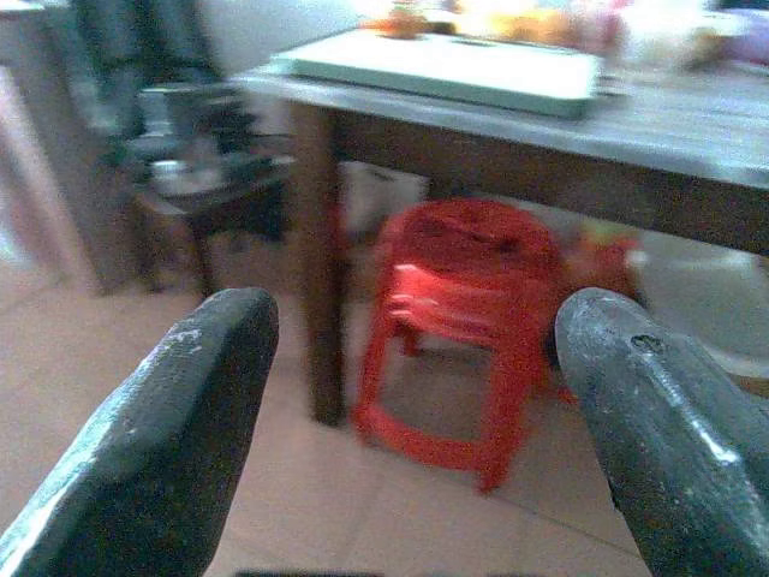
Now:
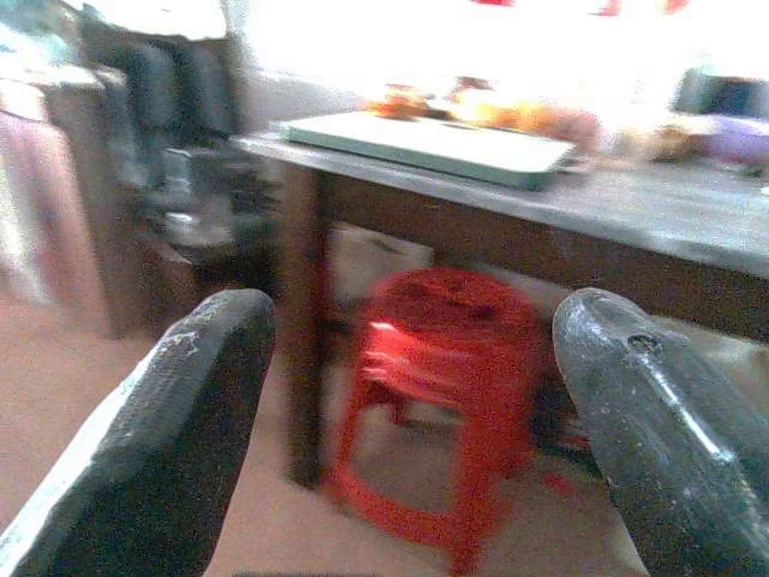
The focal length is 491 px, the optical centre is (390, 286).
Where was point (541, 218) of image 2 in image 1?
[592, 151]
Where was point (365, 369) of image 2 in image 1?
[391, 312]
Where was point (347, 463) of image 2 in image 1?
[374, 402]
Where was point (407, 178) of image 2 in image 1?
[442, 114]
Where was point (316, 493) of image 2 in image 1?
[341, 428]
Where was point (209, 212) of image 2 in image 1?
[196, 156]
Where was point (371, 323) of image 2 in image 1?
[393, 266]
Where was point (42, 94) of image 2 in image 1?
out of view
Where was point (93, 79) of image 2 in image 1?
[35, 5]
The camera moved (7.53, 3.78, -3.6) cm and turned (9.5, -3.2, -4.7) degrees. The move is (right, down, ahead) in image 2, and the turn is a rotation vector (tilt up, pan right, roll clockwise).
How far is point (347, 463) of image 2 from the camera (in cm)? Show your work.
Match in image 1: (374, 402)
Lens distortion: small
Corrected for the turn = (374, 402) rotated by (-9.5, 3.2, 4.7) degrees = (388, 491)
Disparity in x = 388 - 347 = 41 px
Pixels from centre = 388 - 390 = -2 px
Depth = (focal length * move right - pixels from centre * move ahead) / disparity = (491 * 7.53 - (-2) * (-3.6)) / 41 = (3697.23 - 7.2) / 41 = 3690.03 / 41 = 90.0 cm
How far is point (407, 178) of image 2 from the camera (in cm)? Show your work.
Match in image 1: (442, 114)
Lens distortion: small
Corrected for the turn = (442, 114) rotated by (-9.5, 3.2, 4.7) degrees = (477, 206)
Disparity in x = 477 - 407 = 70 px
Pixels from centre = 477 - 390 = 87 px
Depth = (focal length * move right - pixels from centre * move ahead) / disparity = (491 * 7.53 - 87 * (-3.6)) / 70 = (3697.23 - (-313.2)) / 70 = 4010.43 / 70 = 57.3 cm
